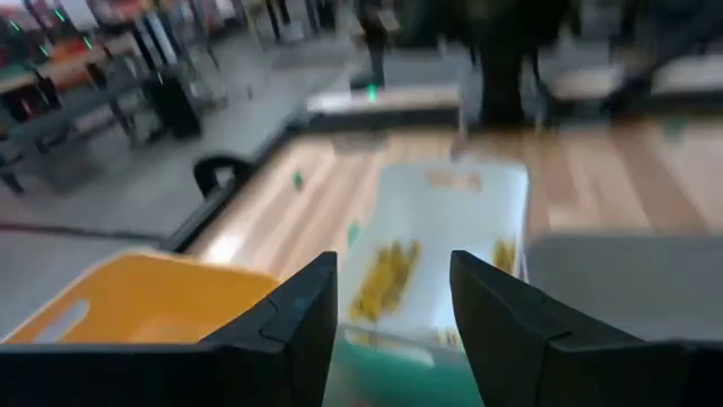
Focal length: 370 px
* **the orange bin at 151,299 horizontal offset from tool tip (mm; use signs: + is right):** -213
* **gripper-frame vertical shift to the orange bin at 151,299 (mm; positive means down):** 145
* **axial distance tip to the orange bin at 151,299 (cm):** 19.7
